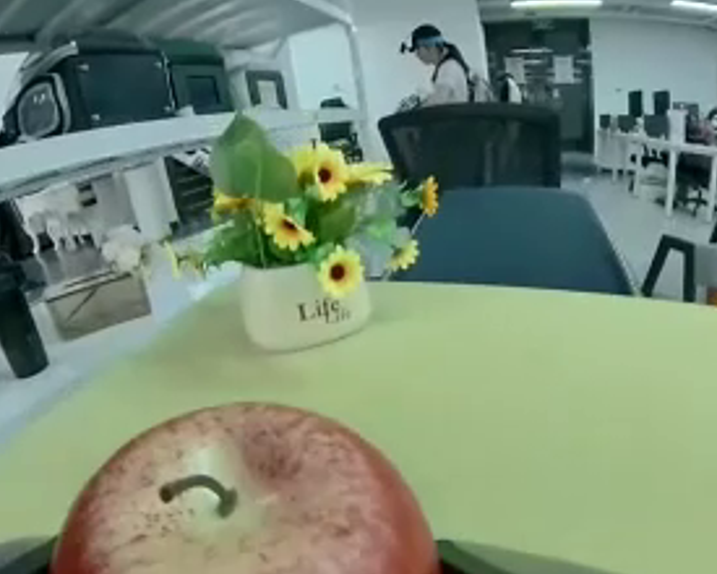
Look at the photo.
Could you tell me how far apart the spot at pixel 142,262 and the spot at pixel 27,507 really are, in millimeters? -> Estimated: 613 millimeters.
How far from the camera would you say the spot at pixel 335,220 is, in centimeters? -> 33.0 centimeters or so.
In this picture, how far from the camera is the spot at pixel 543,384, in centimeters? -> 29.5 centimeters.
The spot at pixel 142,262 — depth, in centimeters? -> The camera is 71.2 centimeters from the spot at pixel 142,262.
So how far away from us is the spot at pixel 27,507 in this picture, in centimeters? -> The spot at pixel 27,507 sits about 17.5 centimeters away.
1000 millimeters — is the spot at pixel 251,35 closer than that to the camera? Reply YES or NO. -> NO.
